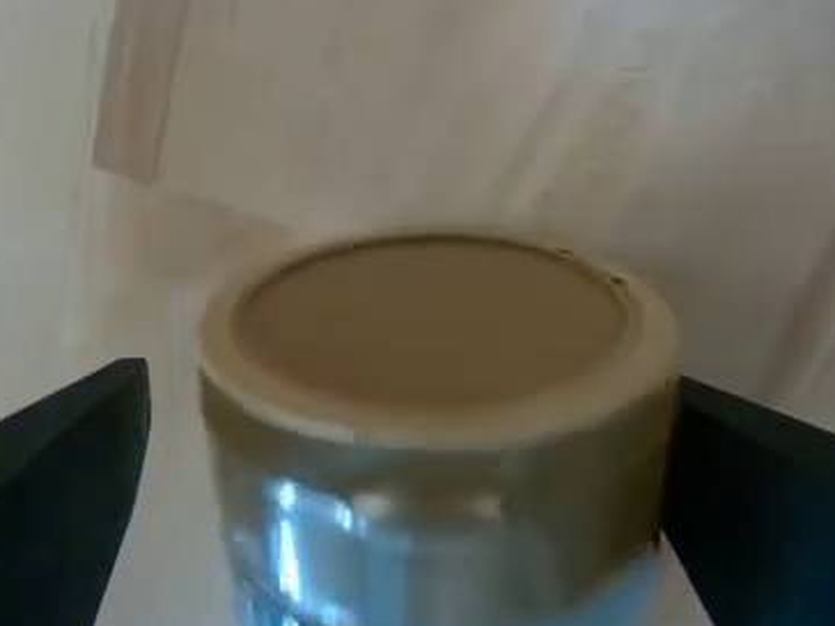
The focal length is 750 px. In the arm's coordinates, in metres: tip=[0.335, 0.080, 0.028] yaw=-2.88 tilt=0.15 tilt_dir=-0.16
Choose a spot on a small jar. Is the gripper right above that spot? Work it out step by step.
Small jar: at (432, 384)
Spot straight below the gripper: (391, 392)
Error right in the picture: about 0.005 m
Error up in the picture: about 0.012 m
Picture right, in the arm's axes = (cos(yaw), sin(yaw)) = (cos(-2.88), sin(-2.88)) = (-0.966, -0.259)
Picture up, in the arm's axes = (-sin(yaw), cos(yaw)) = (0.259, -0.966)
Move = error right * picture right + error up * picture up = 0.005 * (-0.966, -0.259) + 0.012 * (0.259, -0.966) = (-0.002, -0.013) m
Target = tip + move = (0.335, 0.080) + (-0.002, -0.013) = (0.333, 0.067) m
Length of the move = sqrt((-0.002)^2 + (-0.013)^2) = 0.013 m
Lined up (within 0.02 m)? 0.013 < 0.02, so yes
